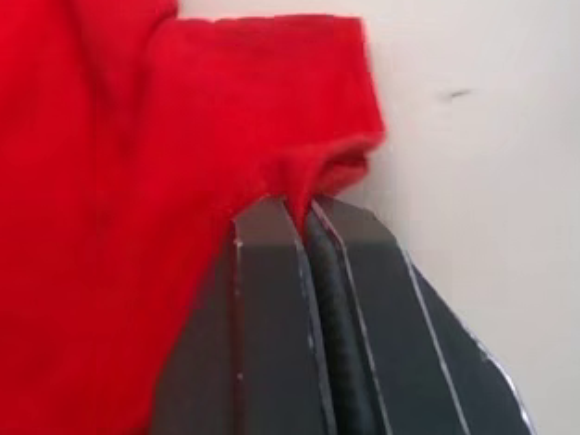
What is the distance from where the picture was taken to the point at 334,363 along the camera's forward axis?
67mm

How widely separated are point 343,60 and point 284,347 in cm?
7.7

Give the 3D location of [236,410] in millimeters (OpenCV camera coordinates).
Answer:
(-5, 16, 62)

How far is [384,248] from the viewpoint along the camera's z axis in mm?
75

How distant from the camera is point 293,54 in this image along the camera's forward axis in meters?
0.13

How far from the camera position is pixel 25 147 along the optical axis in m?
0.14

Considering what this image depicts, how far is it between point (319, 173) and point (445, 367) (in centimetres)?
4.1

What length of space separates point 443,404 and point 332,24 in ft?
0.29

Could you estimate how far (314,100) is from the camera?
0.409 ft

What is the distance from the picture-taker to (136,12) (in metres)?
0.15

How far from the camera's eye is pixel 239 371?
0.06m

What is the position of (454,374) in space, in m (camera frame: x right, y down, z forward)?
(0.014, 0.013, 0.065)

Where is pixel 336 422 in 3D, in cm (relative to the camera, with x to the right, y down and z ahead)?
(0.4, 1.7, 6.4)

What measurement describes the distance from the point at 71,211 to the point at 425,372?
0.287ft

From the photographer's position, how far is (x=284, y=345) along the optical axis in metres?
0.07

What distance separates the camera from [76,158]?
0.14 meters
